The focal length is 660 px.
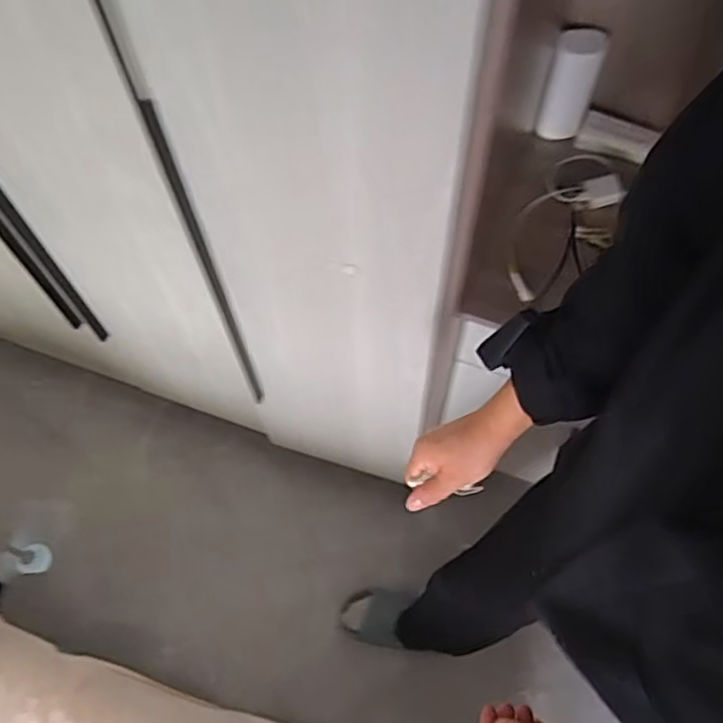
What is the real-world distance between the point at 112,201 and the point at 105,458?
38.99 inches

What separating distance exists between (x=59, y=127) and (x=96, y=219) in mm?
180

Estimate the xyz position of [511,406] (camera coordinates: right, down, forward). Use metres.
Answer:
(0.153, 0.047, 0.669)

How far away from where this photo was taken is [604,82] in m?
1.12

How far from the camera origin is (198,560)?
1.63 metres

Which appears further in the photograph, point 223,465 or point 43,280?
point 223,465

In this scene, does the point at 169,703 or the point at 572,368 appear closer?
the point at 572,368

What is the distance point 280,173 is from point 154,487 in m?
1.16

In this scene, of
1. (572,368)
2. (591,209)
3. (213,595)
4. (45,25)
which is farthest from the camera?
(213,595)

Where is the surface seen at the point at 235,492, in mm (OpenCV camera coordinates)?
(-315, 330, 1657)

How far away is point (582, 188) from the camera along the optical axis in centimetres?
112.4

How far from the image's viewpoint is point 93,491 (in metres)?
1.70

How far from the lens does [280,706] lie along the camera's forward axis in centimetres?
145.9

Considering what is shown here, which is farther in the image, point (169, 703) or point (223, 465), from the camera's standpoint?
point (223, 465)

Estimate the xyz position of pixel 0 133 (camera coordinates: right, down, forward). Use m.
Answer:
(-0.440, -0.277, 0.845)

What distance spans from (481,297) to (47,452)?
1.23 meters

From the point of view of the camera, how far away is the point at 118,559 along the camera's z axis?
1649mm

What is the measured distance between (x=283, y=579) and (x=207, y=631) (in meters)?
0.21

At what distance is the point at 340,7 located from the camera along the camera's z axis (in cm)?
63.1

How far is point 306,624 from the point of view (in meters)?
1.53

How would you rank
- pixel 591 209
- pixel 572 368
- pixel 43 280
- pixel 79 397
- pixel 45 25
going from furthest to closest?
pixel 79 397 → pixel 43 280 → pixel 591 209 → pixel 45 25 → pixel 572 368

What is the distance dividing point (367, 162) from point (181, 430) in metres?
1.15

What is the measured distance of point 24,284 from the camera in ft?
4.25
